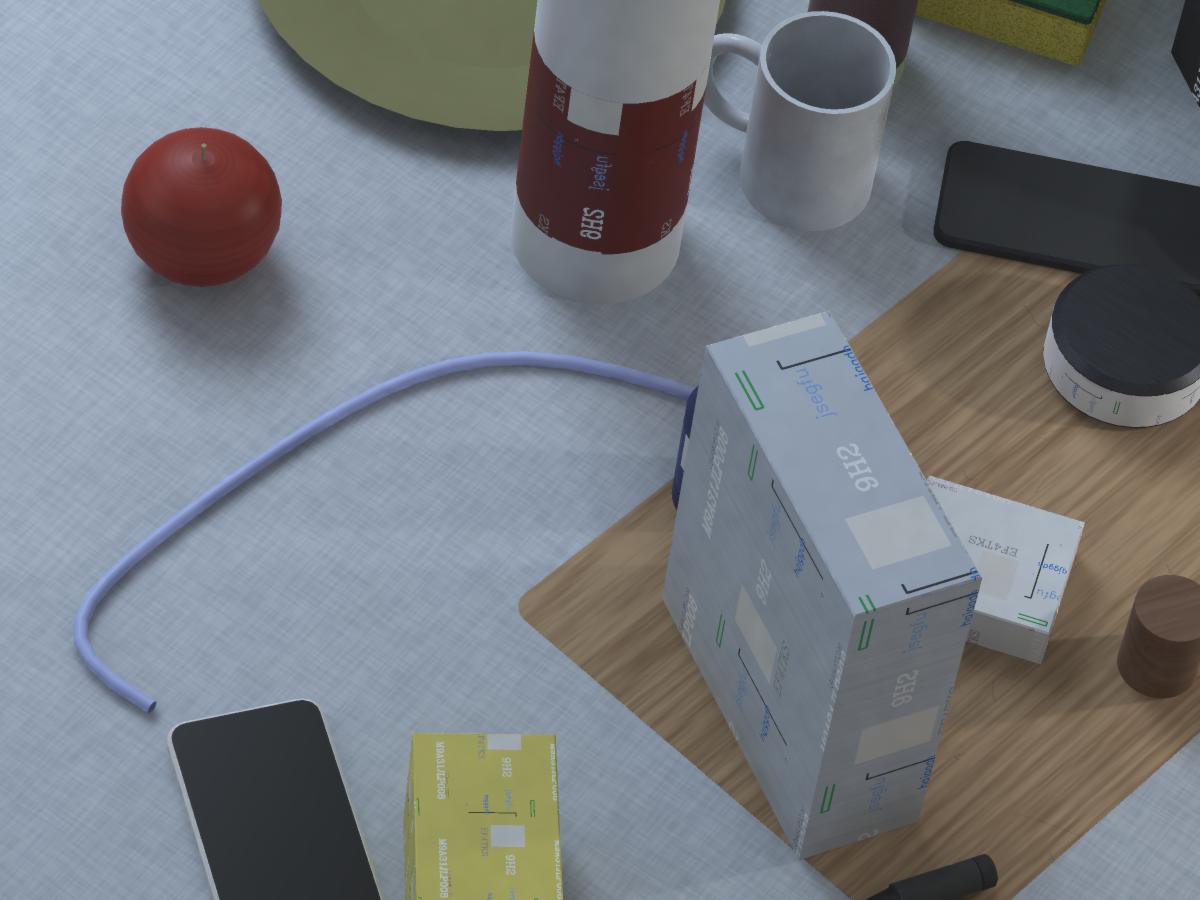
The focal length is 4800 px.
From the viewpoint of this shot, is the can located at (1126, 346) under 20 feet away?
Yes
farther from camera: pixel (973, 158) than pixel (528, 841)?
Yes
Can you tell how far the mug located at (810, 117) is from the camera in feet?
8.0 feet
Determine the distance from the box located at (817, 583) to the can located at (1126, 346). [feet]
1.2 feet
